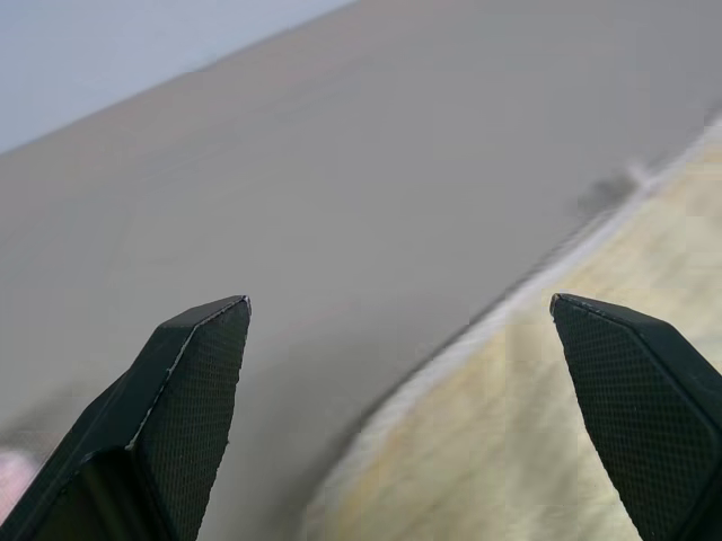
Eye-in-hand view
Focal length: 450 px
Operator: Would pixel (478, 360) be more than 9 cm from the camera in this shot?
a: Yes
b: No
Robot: a
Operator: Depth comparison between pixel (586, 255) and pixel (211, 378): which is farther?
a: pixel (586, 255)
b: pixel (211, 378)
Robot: a
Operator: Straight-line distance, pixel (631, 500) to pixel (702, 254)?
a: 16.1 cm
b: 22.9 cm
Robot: a
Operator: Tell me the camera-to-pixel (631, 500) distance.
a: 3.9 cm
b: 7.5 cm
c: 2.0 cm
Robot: b
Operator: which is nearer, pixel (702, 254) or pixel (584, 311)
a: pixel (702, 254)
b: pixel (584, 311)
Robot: b
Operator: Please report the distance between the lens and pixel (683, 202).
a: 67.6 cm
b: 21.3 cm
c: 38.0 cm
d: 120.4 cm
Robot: b
